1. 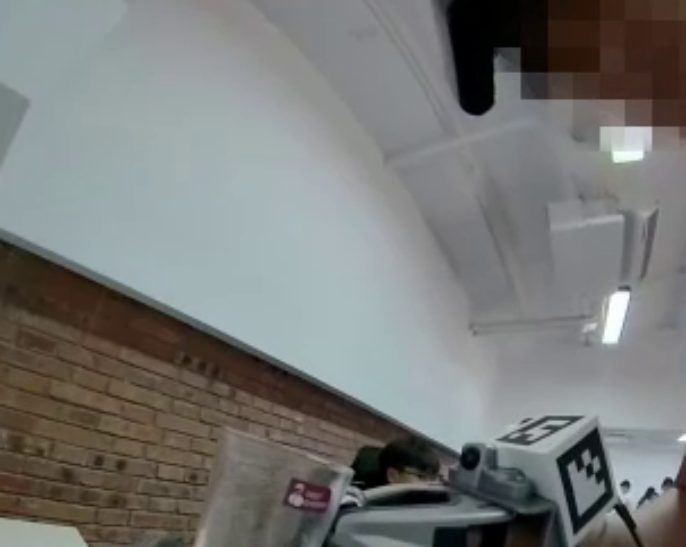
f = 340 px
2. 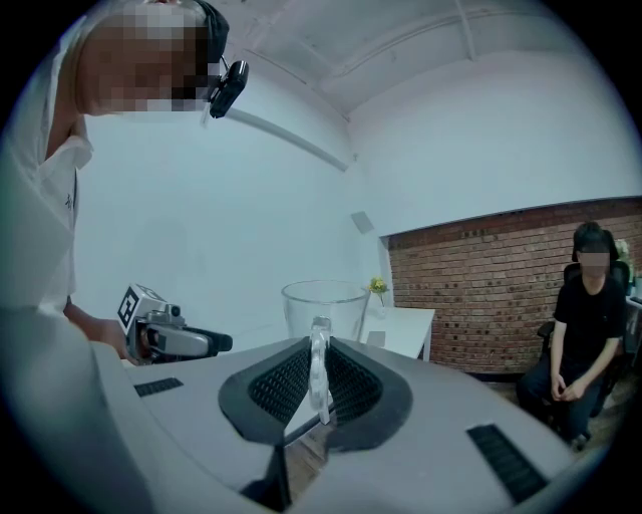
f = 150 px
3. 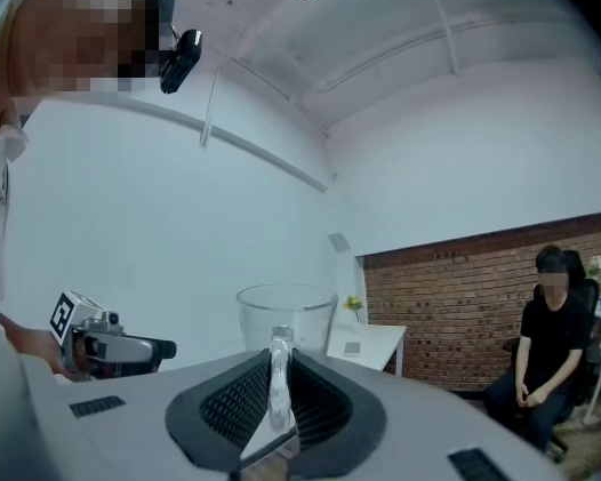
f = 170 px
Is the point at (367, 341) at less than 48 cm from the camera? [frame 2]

Nope

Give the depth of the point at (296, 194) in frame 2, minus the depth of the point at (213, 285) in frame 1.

-15 cm

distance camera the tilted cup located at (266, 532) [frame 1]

~13 cm

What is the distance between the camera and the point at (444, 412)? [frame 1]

~274 cm

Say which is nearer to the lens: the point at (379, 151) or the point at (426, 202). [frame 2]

The point at (426, 202)

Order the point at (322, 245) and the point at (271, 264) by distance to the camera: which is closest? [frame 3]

The point at (271, 264)

